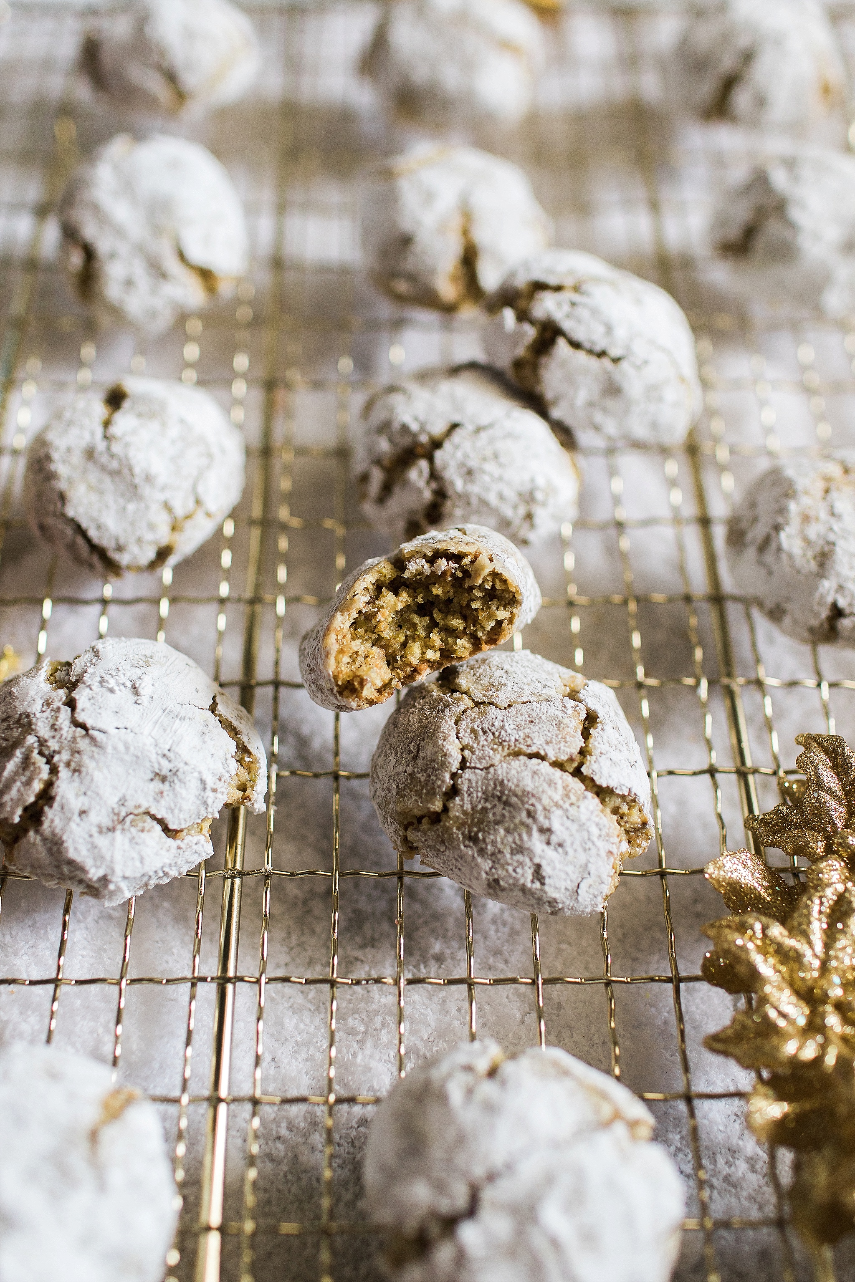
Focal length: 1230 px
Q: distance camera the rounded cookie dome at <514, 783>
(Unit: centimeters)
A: 17.3 cm
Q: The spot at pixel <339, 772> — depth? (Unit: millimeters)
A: 202 mm
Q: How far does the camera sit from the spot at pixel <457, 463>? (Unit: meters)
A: 0.198 m
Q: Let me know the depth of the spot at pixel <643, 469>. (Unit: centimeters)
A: 24.2 cm
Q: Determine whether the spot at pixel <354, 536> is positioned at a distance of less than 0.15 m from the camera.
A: no
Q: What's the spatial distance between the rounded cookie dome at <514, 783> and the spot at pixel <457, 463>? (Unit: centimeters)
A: 5.5 cm
